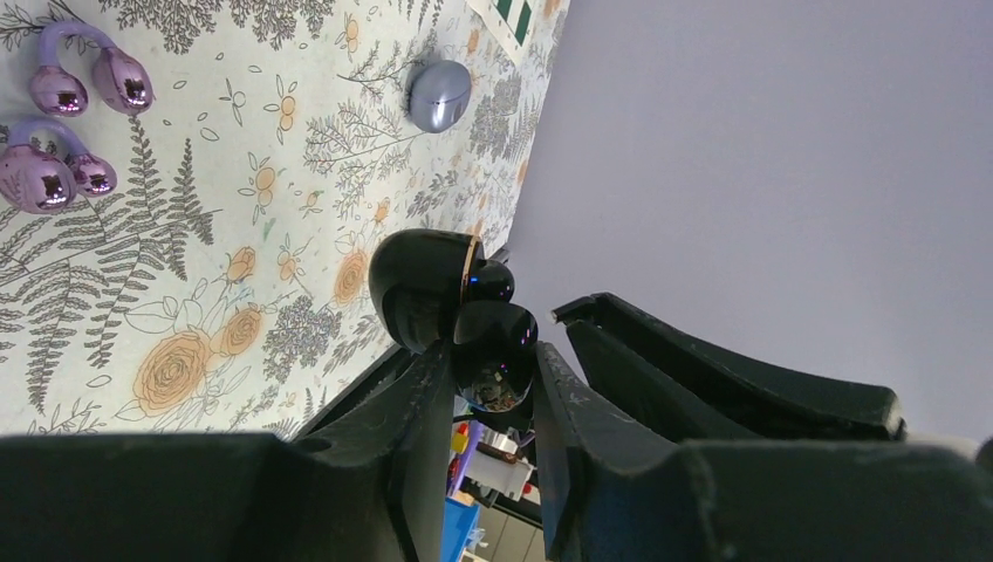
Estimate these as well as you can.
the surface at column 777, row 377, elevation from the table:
0.248 meters.
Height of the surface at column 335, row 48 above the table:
0.000 meters.
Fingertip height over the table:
0.144 meters.
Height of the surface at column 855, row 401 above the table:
0.273 meters.
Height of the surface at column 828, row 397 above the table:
0.265 meters.
